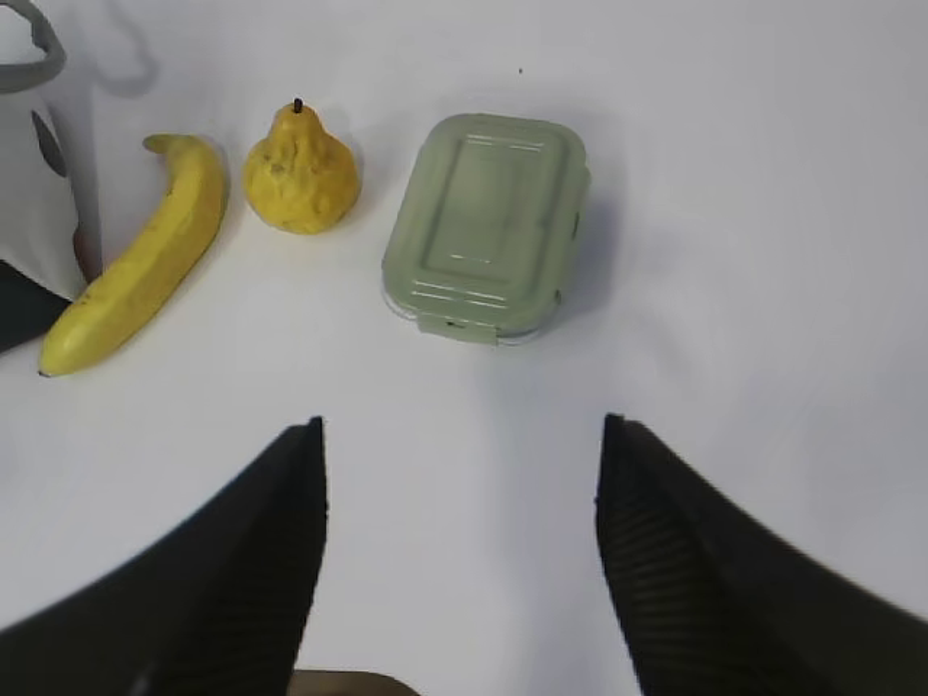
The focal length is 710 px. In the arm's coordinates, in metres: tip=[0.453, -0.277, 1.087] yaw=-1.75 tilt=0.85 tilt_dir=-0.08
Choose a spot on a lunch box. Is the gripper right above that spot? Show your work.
Lunch box: at (486, 224)
Going straight down, the gripper lands at: (511, 583)
Gap right in the image: about -0.005 m
Gap up in the image: about 0.189 m
Image right, in the arm's axes = (cos(yaw), sin(yaw)) = (cos(-1.75), sin(-1.75)) = (-0.178, -0.984)
Image up, in the arm's axes = (-sin(yaw), cos(yaw)) = (0.984, -0.178)
Move = gap right * image right + gap up * image up = -0.005 * (-0.178, -0.984) + 0.189 * (0.984, -0.178) = (0.187, -0.029) m
New position = tip + move = (0.453, -0.277) + (0.187, -0.029) = (0.640, -0.306) m
Length of the move = sqrt(0.187^2 + (-0.029)^2) = 0.189 m
Lined up (within 0.02 m)? 0.189 >= 0.02, so no
